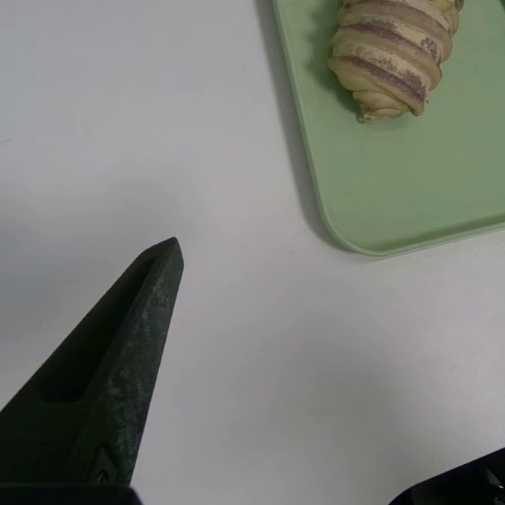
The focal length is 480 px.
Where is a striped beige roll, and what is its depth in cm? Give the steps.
Position in the image: (393, 43)
Edge pixels: (329, 61), (443, 61)
Apparent size = 443 - 329 = 114 px
True size ≈ 6.4 cm
Depth = focal length × true size / apparent size = 480 × 6.4 / 114 = 26.9 cm
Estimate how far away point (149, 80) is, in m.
0.249
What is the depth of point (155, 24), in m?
0.250
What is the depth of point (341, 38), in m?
0.255
